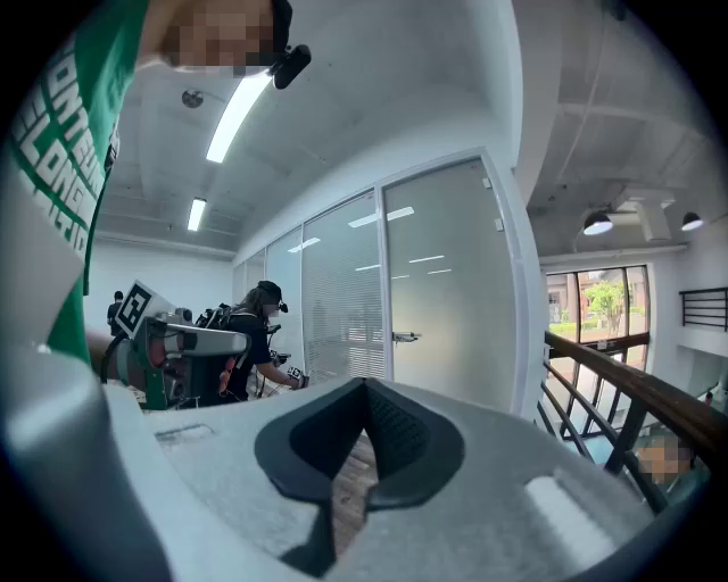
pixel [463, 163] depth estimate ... 1.02 m.
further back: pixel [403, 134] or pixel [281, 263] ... Pixel [281, 263].
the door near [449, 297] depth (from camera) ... 1.07 m.
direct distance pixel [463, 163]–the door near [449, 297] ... 1.03 m.
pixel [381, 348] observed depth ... 1.33 m.
